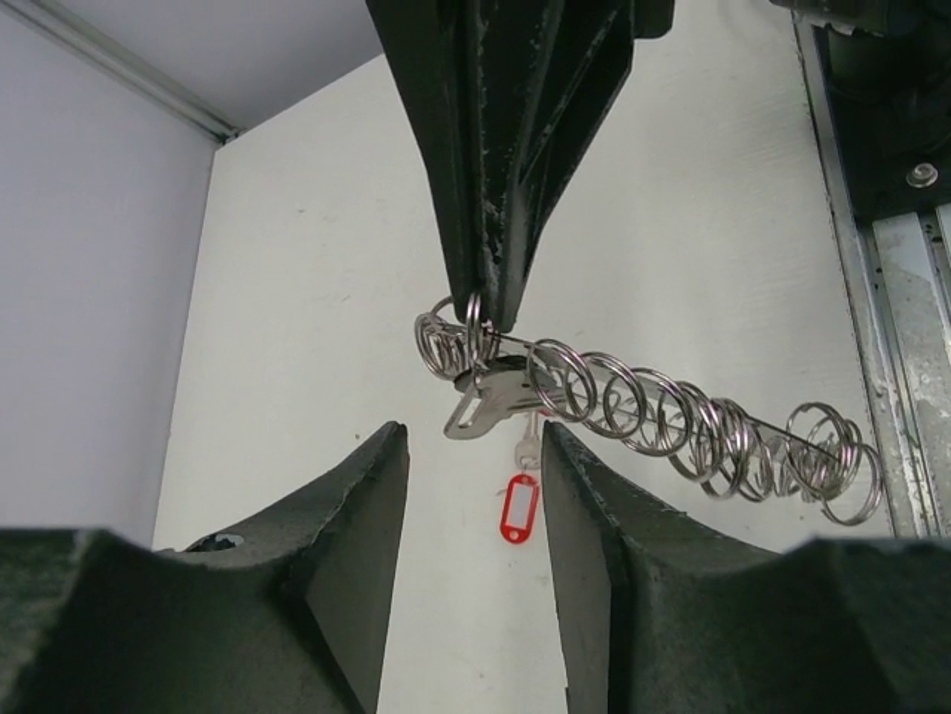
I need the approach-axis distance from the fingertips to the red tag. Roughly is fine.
Projected onto the approach axis, the distance from the fingertips to the red tag comes to 10 centimeters.
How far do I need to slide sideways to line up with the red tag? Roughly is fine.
Seen from the wrist camera, the red tag is offset from the fingertips by 3 centimeters to the right.
